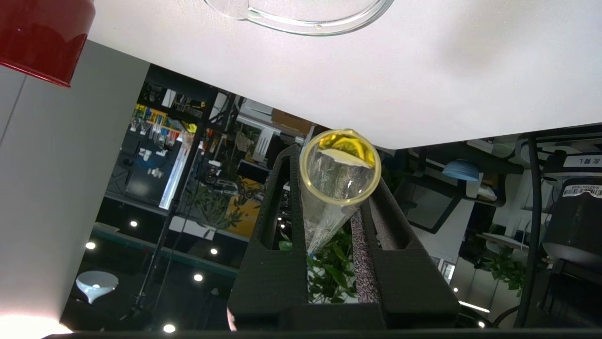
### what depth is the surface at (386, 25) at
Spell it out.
Seventeen centimetres.

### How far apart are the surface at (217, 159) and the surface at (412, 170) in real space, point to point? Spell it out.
One hundred fifty-seven centimetres.

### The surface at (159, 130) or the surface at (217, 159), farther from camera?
The surface at (217, 159).

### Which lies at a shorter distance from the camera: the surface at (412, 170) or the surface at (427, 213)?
The surface at (412, 170).

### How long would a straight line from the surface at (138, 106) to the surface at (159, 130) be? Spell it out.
Twenty-one centimetres.

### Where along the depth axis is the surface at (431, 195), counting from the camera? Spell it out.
Two hundred nineteen centimetres.

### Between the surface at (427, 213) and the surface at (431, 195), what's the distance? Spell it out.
Fifteen centimetres.

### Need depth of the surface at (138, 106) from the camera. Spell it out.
Two hundred eight centimetres.

